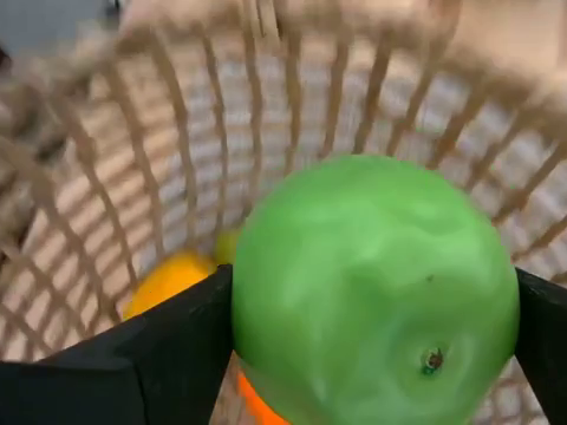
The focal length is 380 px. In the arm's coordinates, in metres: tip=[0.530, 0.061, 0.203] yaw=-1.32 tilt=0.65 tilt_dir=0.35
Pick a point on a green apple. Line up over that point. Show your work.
Green apple: pixel (376, 287)
Where the gripper would land: (376, 280)
Offset right in the picture ≈ -0.001 m
Offset up in the picture ≈ -0.006 m
Picture right, in the arm's axes = (cos(yaw), sin(yaw)) = (cos(-1.32), sin(-1.32)) = (0.248, -0.969)
Picture up, in the arm's axes = (-sin(yaw), cos(yaw)) = (0.969, 0.248)
Move = offset right × picture right + offset up × picture up = -0.001 × (0.248, -0.969) + (-0.006) × (0.969, 0.248) = (-0.006, -0.001) m
New position = tip + move = (0.530, 0.061) + (-0.006, -0.001) = (0.524, 0.060) m
Length of the move = √((-0.006)² + (-0.001)²) = 0.006 m
Lined up already (within 0.02 m)? 0.006 < 0.02, so yes
